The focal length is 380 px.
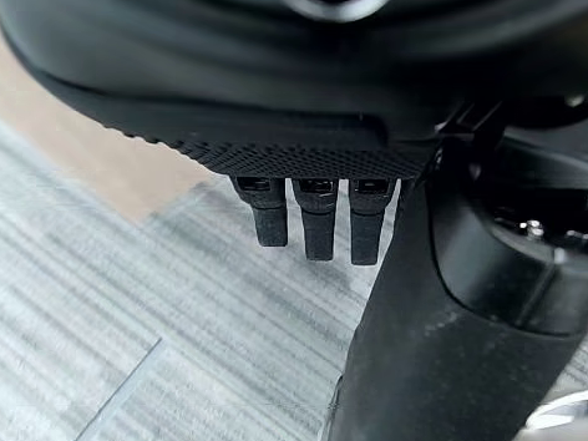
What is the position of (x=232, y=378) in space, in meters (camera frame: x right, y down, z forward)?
(-0.081, 0.212, 0.513)

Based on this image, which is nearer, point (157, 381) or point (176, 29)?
point (176, 29)

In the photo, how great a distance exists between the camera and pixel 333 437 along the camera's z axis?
103mm

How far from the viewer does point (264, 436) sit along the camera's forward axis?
1.587 ft

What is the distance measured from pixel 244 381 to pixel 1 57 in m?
0.41

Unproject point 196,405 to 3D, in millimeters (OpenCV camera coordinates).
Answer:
(-126, 243, 505)

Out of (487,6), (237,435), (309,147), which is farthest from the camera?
(237,435)

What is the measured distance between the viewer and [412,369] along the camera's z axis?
0.231ft

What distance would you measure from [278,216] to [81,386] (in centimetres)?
51.4

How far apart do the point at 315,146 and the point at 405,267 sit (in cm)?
2.8

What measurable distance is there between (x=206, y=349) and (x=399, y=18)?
541 mm

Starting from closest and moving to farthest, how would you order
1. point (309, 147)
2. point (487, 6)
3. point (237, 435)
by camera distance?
point (487, 6)
point (309, 147)
point (237, 435)

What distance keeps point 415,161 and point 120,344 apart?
0.57 metres

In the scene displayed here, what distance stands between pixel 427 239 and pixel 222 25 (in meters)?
0.04

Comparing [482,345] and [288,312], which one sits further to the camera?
[288,312]

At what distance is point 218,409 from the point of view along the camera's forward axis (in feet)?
1.64

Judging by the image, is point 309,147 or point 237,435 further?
point 237,435

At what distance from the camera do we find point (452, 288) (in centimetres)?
5.9

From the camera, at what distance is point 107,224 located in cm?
62.1

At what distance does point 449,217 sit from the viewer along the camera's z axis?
0.06m

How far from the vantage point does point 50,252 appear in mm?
616

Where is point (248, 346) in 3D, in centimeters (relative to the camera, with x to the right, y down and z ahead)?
(-6.2, 17.5, 52.6)

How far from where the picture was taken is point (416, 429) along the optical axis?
0.249 ft
